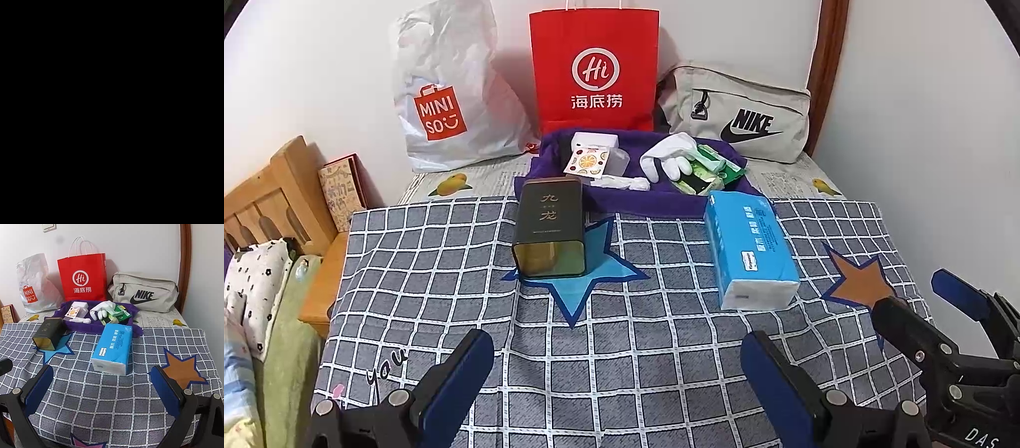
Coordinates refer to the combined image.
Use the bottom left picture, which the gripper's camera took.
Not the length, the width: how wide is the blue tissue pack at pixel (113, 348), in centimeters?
Somewhere near 8.6 cm.
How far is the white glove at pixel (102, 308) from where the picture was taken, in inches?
18.5 in from the camera.
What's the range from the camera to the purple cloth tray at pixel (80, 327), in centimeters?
44.6 cm.
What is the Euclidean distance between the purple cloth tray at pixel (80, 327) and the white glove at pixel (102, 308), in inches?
~4.5 in
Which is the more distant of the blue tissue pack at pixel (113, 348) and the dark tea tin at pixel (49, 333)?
The dark tea tin.
